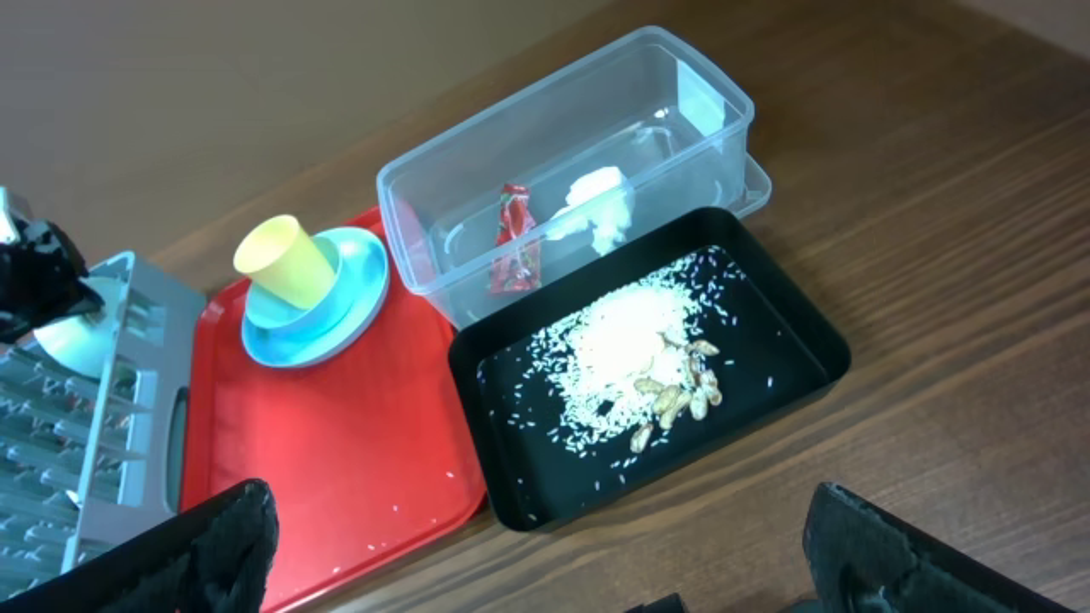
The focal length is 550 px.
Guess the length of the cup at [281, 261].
4 inches.
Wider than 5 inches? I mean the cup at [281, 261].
No.
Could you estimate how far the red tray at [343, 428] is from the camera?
20 inches.
